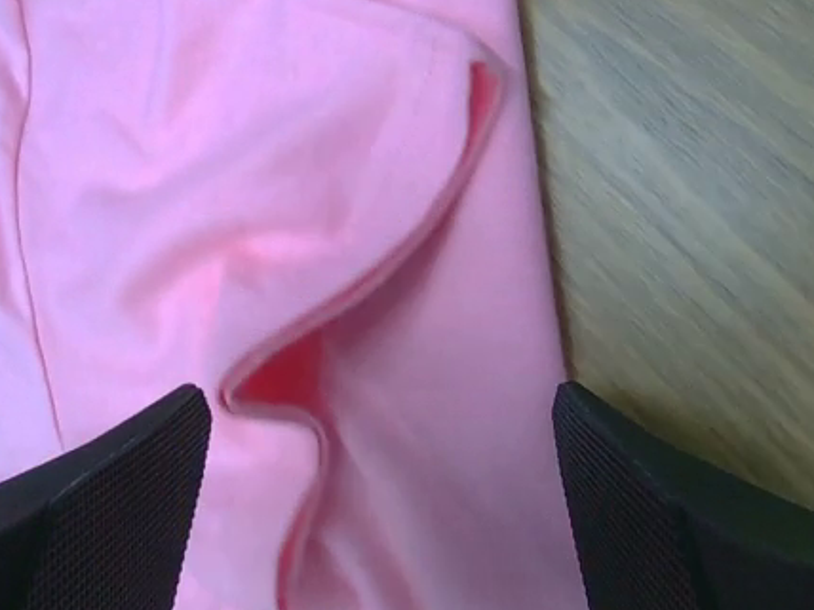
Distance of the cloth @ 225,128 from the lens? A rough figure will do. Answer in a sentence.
It's 21 cm away.

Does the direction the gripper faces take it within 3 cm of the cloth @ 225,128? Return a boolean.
false

